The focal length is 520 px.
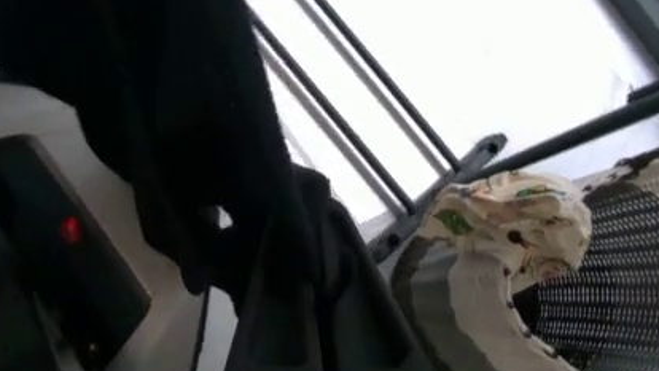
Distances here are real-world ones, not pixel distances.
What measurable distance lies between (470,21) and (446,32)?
7.0cm

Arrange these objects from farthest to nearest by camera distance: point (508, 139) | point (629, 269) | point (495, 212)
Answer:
point (508, 139) > point (629, 269) > point (495, 212)

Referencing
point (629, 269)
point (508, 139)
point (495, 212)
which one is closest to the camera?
point (495, 212)

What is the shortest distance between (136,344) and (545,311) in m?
0.798

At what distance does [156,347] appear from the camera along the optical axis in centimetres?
57.8

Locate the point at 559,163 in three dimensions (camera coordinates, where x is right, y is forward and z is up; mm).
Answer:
(490, 1191, 45)

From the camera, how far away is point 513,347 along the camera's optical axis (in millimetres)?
583

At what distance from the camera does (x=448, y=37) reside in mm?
1160

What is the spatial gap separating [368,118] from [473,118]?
0.795 ft

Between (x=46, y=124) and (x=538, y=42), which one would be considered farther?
(x=538, y=42)

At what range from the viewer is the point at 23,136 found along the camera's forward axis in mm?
568

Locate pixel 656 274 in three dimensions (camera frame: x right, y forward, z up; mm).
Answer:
(528, 902, -148)

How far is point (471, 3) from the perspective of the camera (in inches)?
47.35

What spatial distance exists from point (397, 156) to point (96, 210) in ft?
2.040

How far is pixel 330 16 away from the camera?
104.4 cm

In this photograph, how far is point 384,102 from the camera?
41.87 inches

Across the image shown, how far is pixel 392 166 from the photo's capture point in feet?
3.408

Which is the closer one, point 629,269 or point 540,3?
point 629,269

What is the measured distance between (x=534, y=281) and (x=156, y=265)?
1.424ft

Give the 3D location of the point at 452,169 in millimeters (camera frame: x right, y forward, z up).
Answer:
(241, 1075, 29)

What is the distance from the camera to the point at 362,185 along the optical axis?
3.293 feet

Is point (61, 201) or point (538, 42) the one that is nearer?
point (61, 201)

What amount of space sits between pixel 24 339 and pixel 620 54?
1.395 meters
